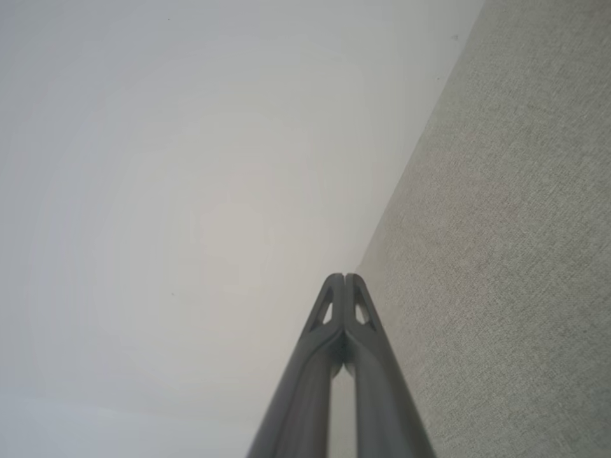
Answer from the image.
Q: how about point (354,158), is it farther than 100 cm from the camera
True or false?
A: False
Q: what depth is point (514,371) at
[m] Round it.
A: 0.15 m
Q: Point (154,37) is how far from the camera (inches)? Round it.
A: 17 in
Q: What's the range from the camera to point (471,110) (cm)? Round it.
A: 25 cm
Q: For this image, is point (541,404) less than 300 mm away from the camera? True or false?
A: True
